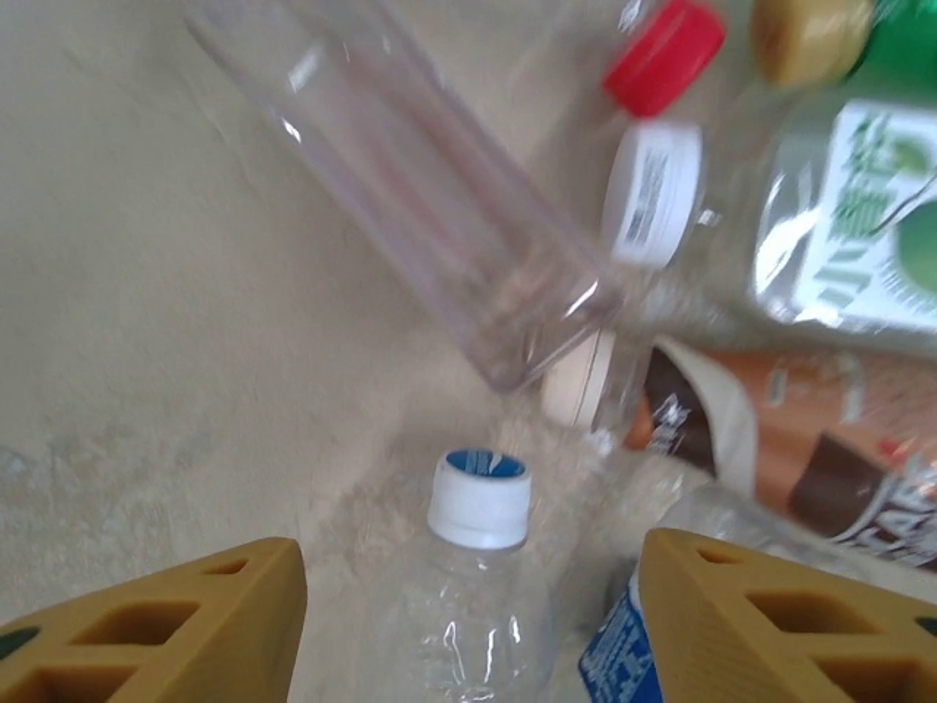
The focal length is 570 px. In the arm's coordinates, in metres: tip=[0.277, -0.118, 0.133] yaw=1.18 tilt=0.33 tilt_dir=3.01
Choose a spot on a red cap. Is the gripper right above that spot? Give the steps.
Red cap: pixel (666, 54)
Spot straight below the gripper: (494, 402)
Error right in the image ≈ 0.045 m
Error up in the image ≈ 0.103 m
Image right, in the arm's axes = (cos(yaw), sin(yaw)) = (cos(1.18), sin(1.18)) = (0.381, 0.925)
Image up, in the arm's axes = (-sin(yaw), cos(yaw)) = (-0.925, 0.381)
Move = error right × image right + error up × image up = 0.045 × (0.381, 0.925) + 0.103 × (-0.925, 0.381) = (-0.078, 0.081) m
New position = tip + move = (0.277, -0.118) + (-0.078, 0.081) = (0.199, -0.037) m
Length of the move = √((-0.078)² + 0.081²) = 0.112 m
Lined up (within 0.02 m)? 0.112 ≥ 0.02, so no
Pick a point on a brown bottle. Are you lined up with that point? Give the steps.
Brown bottle: pixel (798, 431)
Spot straight below the gripper: (494, 402)
Error right in the image ≈ 0.083 m
Error up in the image ≈ 0.005 m (as if seen from straight overhead; perspective puts the point's pixel below the landing spot)
Image right, in the arm's axes = (cos(yaw), sin(yaw)) = (cos(1.18), sin(1.18)) = (0.381, 0.925)
Image up, in the arm's axes = (-sin(yaw), cos(yaw)) = (-0.925, 0.381)
Move = error right × image right + error up × image up = 0.083 × (0.381, 0.925) + 0.005 × (-0.925, 0.381) = (0.027, 0.079) m
New position = tip + move = (0.277, -0.118) + (0.027, 0.079) = (0.304, -0.039) m
Length of the move = √(0.027² + 0.079²) = 0.083 m
Lined up (within 0.02 m)? 0.083 ≥ 0.02, so no
